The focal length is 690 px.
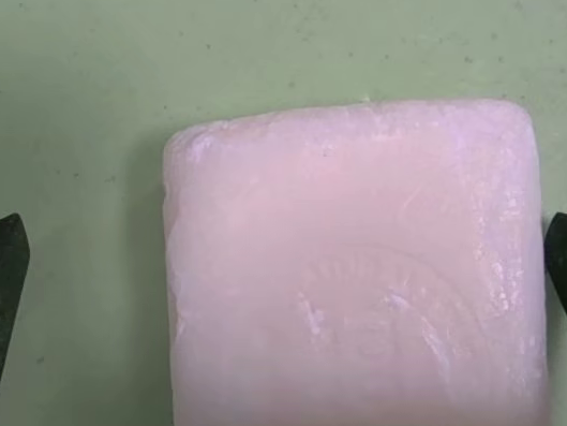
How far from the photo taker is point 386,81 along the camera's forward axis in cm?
13.3

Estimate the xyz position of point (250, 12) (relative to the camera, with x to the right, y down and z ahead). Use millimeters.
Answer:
(-7, -38, 136)

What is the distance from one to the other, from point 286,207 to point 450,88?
0.047 meters

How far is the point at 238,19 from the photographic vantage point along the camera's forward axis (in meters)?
0.136

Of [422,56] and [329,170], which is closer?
[329,170]

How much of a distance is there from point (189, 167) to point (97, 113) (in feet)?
0.128

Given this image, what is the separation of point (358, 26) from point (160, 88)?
0.040m

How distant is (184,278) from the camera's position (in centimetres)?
10.6

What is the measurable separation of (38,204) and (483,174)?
0.281ft

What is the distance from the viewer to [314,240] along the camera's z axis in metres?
0.104

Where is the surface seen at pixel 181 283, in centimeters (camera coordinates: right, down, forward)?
(-1.6, 1.1, 10.7)

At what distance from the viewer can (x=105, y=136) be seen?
0.137 metres

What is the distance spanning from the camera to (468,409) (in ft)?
0.336

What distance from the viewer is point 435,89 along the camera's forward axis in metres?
0.133

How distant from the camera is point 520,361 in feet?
0.337

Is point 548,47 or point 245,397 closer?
point 245,397

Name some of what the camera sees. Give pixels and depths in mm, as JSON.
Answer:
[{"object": "white soap block", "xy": [362, 358], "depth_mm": 103}]

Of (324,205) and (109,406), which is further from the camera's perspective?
(109,406)
